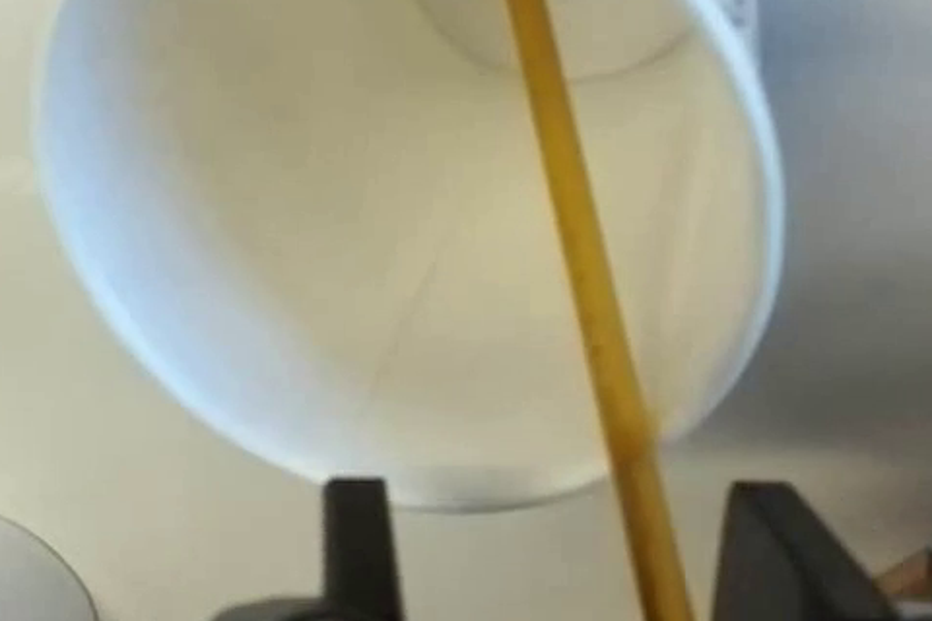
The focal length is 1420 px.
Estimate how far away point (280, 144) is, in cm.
19.7
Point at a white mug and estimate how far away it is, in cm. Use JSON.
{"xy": [294, 183], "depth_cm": 20.1}
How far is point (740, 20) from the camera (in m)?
0.15
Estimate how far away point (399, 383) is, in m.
0.20
